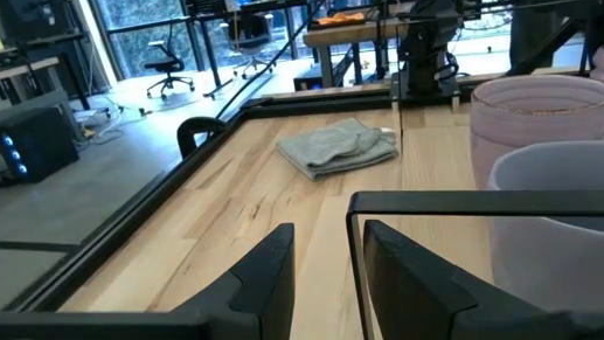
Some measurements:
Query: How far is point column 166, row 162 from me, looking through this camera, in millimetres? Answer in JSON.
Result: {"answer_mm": 3275}
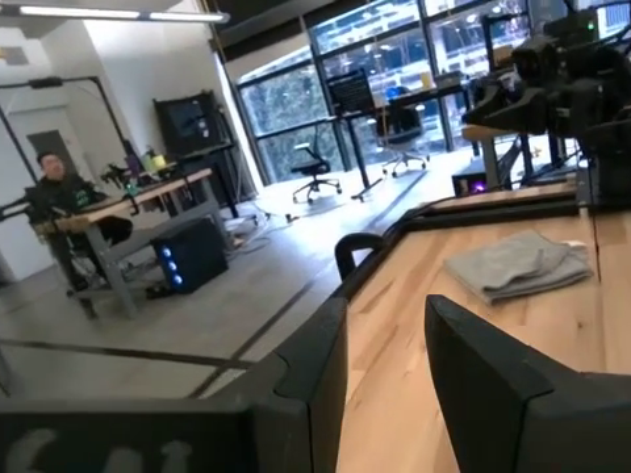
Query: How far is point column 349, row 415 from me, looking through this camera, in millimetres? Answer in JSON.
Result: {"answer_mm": 410}
